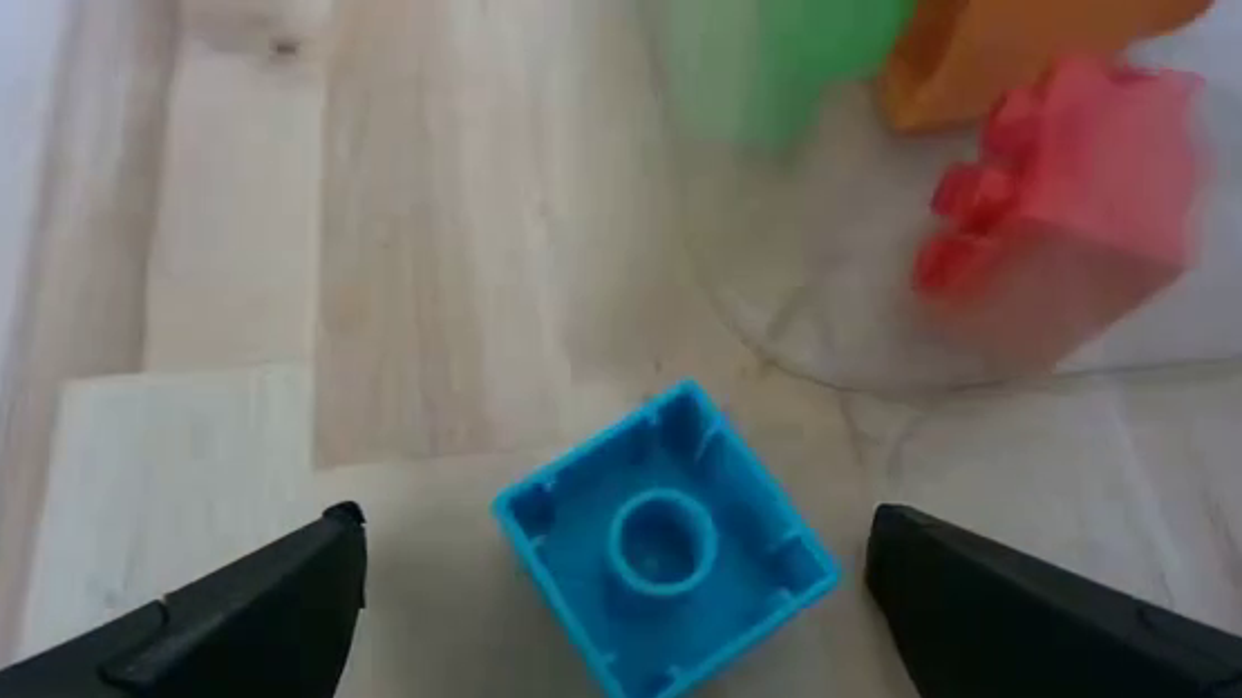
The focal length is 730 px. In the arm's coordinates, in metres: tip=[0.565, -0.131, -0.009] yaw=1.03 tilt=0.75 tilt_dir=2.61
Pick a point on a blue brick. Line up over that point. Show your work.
Blue brick: at (667, 544)
Spot straight below the gripper: (624, 535)
Offset right in the image: about 0.005 m
Offset up in the image: about -0.004 m
Image right, in the arm's axes = (cos(yaw), sin(yaw)) = (cos(1.03), sin(1.03)) = (0.515, 0.857)
Image up, in the arm's axes = (-sin(yaw), cos(yaw)) = (-0.857, 0.515)
Move = offset right * image right + offset up * image up = 0.005 * (0.515, 0.857) + (-0.004) * (-0.857, 0.515) = (0.006, 0.002) m
Target = tip + move = (0.565, -0.131) + (0.006, 0.002) = (0.571, -0.129) m
Distance to move = sqrt(0.006^2 + 0.002^2) = 0.006 m
Lined up to begin with (within 0.02 m)? 0.006 < 0.02, so yes
